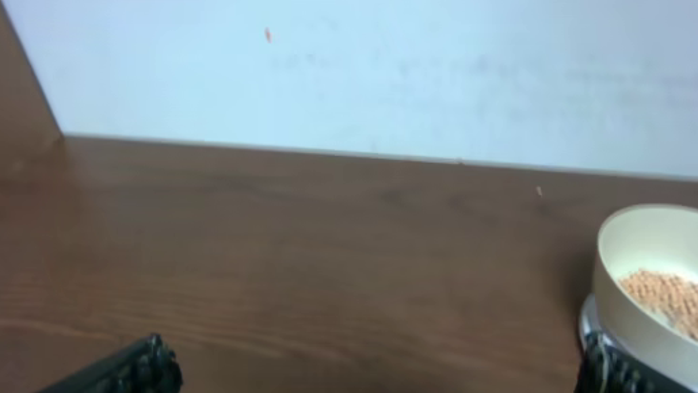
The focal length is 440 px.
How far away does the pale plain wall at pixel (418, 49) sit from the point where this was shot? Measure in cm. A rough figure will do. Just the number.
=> 56
